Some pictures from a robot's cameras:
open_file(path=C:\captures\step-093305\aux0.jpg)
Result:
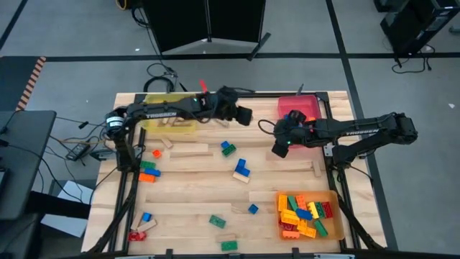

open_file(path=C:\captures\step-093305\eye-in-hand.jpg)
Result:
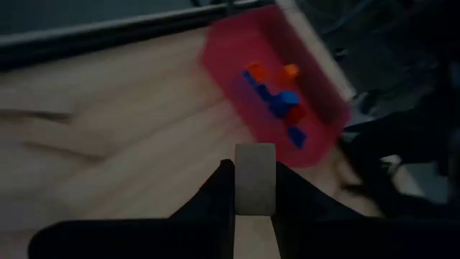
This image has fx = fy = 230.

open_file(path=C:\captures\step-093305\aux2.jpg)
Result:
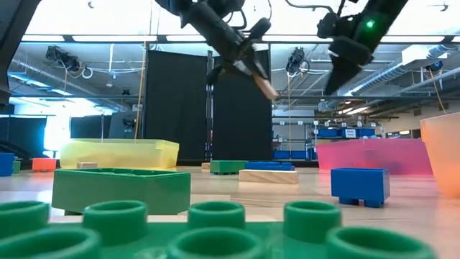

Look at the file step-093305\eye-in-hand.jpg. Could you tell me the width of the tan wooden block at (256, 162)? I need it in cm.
1.5
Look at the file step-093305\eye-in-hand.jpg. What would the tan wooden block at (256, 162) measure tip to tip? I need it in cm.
2.6
